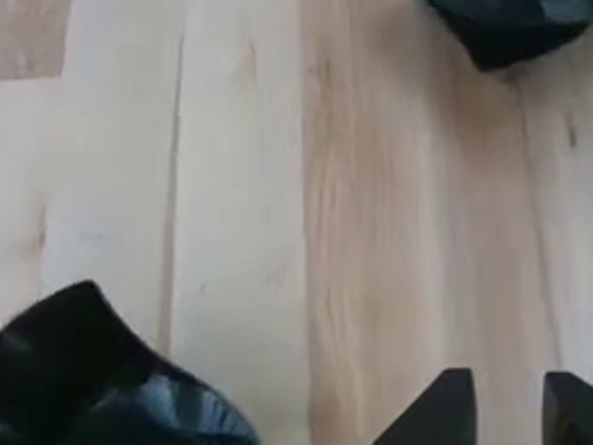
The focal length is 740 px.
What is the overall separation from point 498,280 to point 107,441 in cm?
13.0

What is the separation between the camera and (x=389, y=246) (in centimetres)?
24.4

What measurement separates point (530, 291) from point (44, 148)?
0.582ft

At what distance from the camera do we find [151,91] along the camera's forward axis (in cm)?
28.5

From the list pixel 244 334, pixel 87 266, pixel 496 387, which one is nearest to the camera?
pixel 496 387

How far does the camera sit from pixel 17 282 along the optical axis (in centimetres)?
26.4

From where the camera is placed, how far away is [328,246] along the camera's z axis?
0.813 feet

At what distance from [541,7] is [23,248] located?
18.8 cm

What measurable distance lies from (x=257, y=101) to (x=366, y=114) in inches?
1.57

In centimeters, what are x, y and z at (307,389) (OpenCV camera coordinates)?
(0.4, 5.2, 23.0)

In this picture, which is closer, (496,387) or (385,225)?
(496,387)

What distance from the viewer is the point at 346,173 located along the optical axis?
0.845ft

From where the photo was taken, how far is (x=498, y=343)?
0.22 metres

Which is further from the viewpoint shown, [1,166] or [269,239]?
[1,166]

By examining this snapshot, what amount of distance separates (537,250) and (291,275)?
0.08m

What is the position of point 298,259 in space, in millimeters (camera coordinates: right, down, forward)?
(2, 13, 248)

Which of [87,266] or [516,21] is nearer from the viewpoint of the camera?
[516,21]

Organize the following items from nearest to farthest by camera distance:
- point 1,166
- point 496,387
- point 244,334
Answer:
point 496,387
point 244,334
point 1,166

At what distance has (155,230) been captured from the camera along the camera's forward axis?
0.26m

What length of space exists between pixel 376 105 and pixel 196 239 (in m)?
0.08

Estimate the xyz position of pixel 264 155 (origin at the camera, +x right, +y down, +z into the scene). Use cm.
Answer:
(-1.0, -2.3, 26.6)

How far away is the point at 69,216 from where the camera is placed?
0.27 m

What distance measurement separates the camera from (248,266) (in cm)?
25.0
